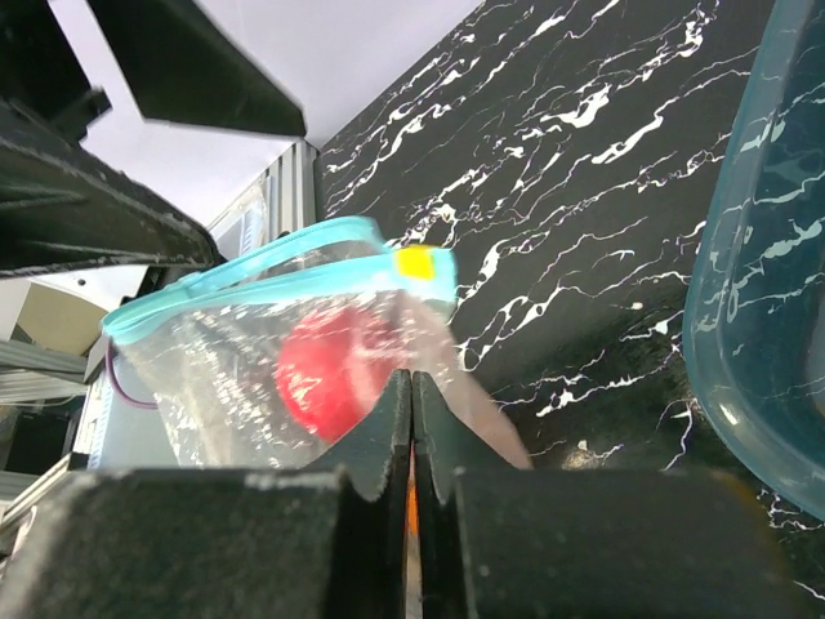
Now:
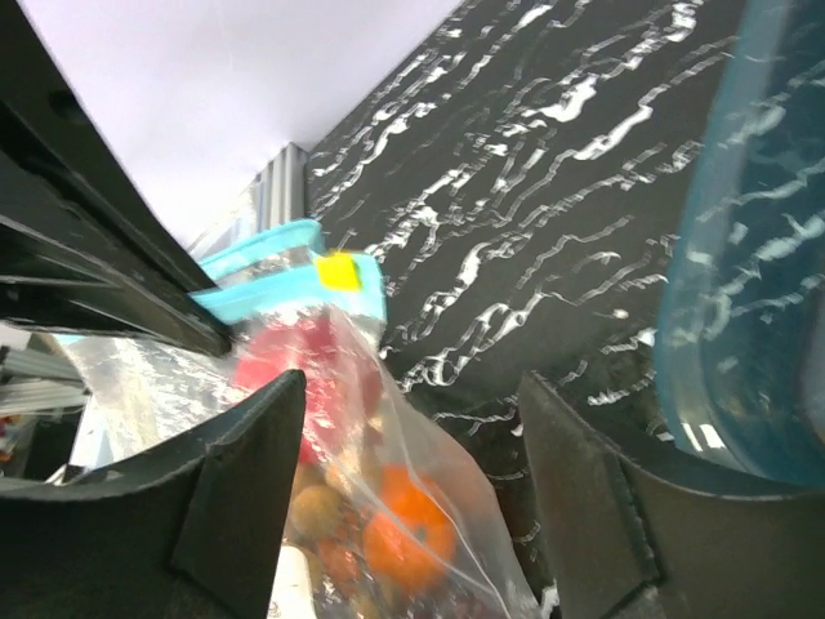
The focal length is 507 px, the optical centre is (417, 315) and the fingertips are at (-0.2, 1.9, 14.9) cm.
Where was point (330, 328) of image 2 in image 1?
[403, 312]
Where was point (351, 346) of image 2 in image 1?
[424, 328]
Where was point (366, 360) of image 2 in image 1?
[438, 341]
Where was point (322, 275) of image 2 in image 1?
[399, 264]
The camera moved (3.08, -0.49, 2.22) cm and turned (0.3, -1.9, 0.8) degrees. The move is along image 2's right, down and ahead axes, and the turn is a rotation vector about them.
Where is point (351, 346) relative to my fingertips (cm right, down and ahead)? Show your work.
In image 1: (424, 328)
Lens distortion: small
With the camera's turn undone = (424, 328) rotated by (-0.3, 1.9, -0.8) degrees = (441, 330)
Shift in x = 441 − 351 = 90 px
Pixels from centre = 441 − 417 = 24 px
Depth = (focal length × move right − pixels from centre × move ahead) / shift = (507 × 3.08 − 24 × 2.22) / 90 = (1561.56 − 53.28) / 90 = 1508.28 / 90 = 16.8 cm
Right of the camera = (x − centre x) × depth / focal length = (351 − 417) × 16.8 / 507 = -2.2 cm
Down from the camera = (y − centre y) × depth / focal length = (346 − 315) × 16.8 / 507 = 1.0 cm
Offset = (right, down, depth) − fingertips = (-2.2, 1.0, 16.8) − (-0.2, 1.9, 14.9) = (-2.0, -0.9, 1.9) cm
If I closed now, would that point be between the fingertips? no
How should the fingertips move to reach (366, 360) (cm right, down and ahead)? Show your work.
In image 1: (438, 341)
Lens distortion: small
With the camera's turn undone = (438, 341) rotated by (-0.3, 1.9, -0.8) degrees = (455, 343)
Shift in x = 455 − 366 = 89 px
Pixels from centre = 455 − 417 = 38 px
Depth = (focal length × move right − pixels from centre × move ahead) / shift = (507 × 3.08 − 38 × 2.22) / 89 = (1561.56 − 84.36) / 89 = 1477.2 / 89 = 16.6 cm
Right of the camera = (x − centre x) × depth / focal length = (366 − 417) × 16.6 / 507 = -1.7 cm
Down from the camera = (y − centre y) × depth / focal length = (360 − 315) × 16.6 / 507 = 1.5 cm
Offset = (right, down, depth) − fingertips = (-1.7, 1.5, 16.6) − (-0.2, 1.9, 14.9) = (-1.5, -0.4, 1.7) cm
If I closed now, would that point be between the fingertips? maybe
